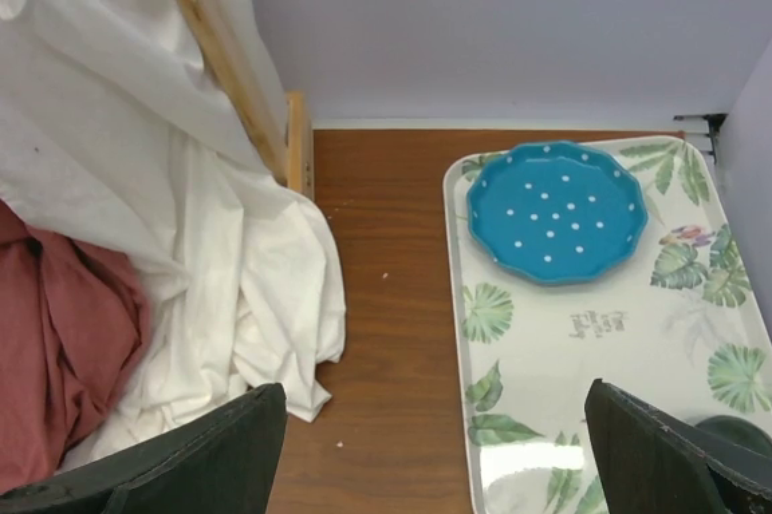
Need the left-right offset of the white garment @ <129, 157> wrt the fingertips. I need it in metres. 0.267 to the left
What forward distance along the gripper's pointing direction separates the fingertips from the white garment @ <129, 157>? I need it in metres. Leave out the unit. 0.320
